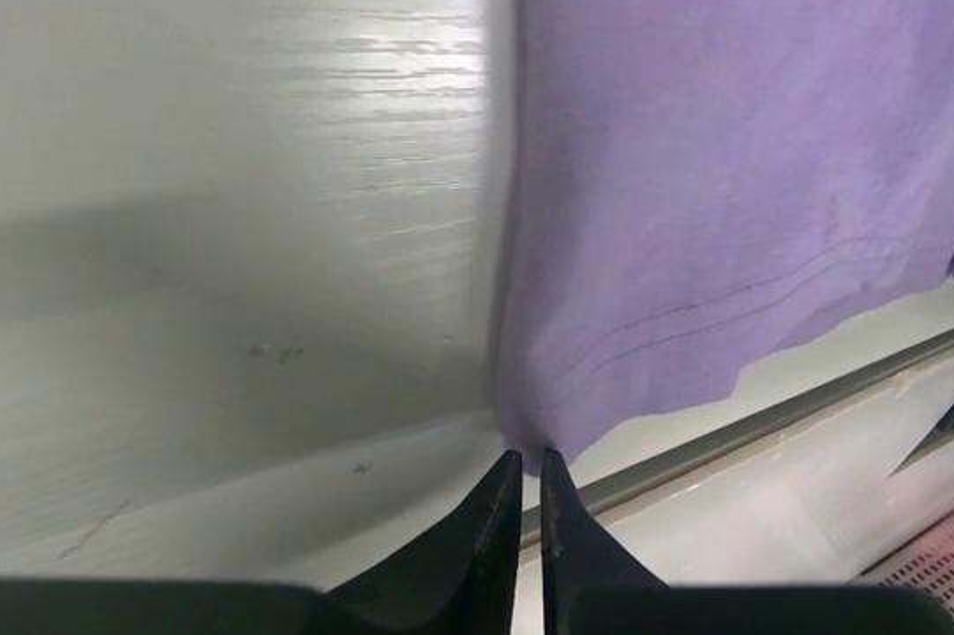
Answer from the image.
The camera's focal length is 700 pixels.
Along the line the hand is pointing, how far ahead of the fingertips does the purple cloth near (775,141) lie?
Looks like 0.039 metres.
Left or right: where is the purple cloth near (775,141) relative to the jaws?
Looks like right.
